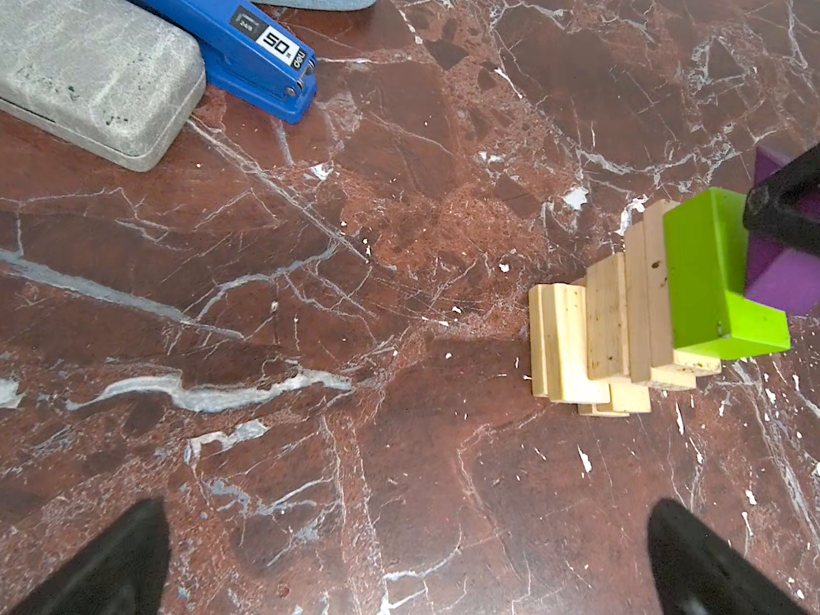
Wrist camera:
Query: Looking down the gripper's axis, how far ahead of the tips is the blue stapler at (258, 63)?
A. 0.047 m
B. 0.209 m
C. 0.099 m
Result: B
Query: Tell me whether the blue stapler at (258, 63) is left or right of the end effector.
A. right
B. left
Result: B
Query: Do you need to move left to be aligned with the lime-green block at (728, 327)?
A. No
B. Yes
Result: A
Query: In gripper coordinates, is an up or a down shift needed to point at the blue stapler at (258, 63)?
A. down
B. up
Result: B
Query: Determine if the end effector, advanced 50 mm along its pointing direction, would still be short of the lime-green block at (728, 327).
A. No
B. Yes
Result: B
